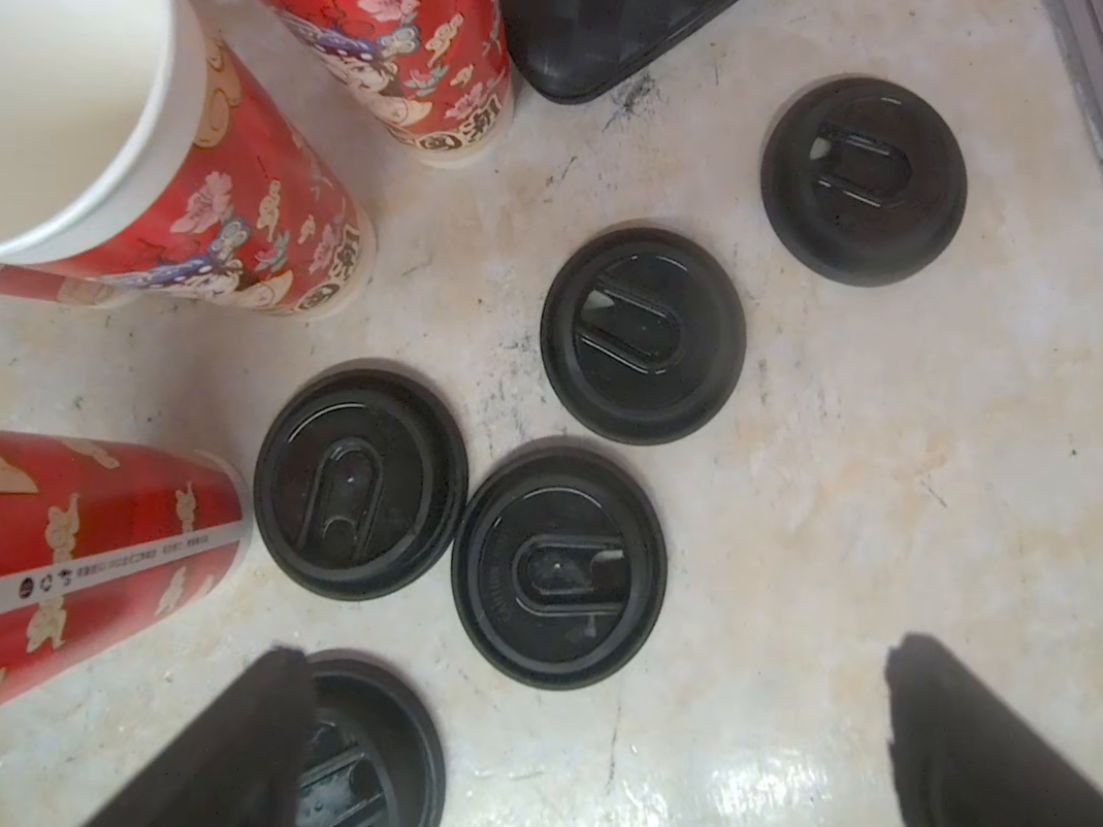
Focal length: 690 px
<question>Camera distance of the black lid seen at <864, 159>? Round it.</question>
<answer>12 inches</answer>
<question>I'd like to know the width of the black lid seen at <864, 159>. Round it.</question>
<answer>3 inches</answer>
